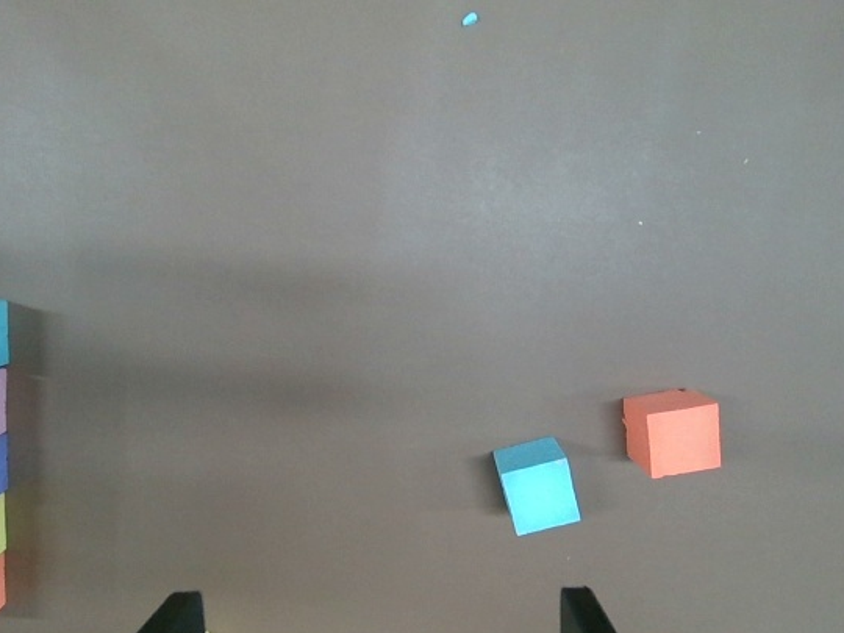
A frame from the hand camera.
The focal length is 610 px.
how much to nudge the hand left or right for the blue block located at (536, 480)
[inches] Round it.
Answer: right: 4
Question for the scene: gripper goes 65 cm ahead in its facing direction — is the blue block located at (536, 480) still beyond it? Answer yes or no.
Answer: No
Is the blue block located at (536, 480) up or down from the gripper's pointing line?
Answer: down
